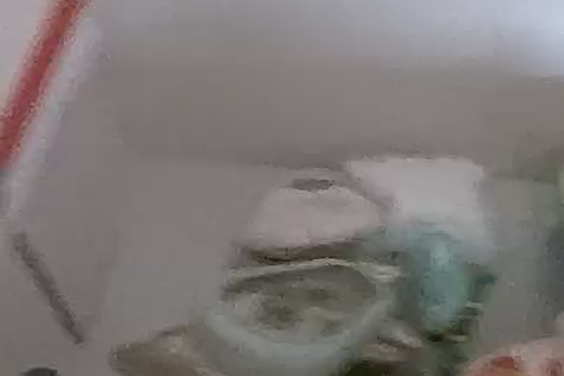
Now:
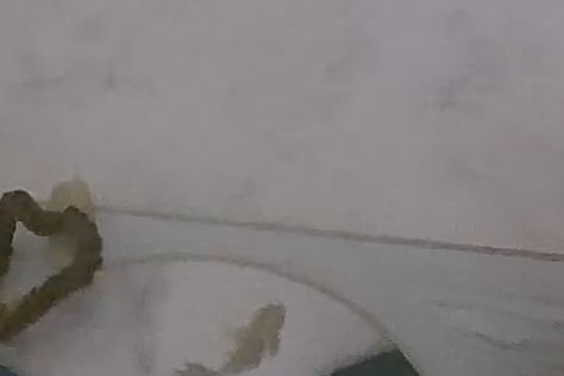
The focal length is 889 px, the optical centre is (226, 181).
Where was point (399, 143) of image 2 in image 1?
[2, 42]
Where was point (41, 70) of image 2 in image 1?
out of view
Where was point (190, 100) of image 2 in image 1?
out of view
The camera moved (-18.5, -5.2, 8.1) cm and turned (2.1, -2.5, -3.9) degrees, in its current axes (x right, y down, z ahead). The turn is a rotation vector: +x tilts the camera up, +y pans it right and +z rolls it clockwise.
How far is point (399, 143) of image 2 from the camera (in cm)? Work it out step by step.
In image 1: (2, 42)
Lens distortion: too large to triangulate
Depth ≈ 42.3 cm
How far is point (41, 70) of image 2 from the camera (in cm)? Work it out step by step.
In image 1: out of view, so can't triangulate
Depth ≈ 50.1 cm
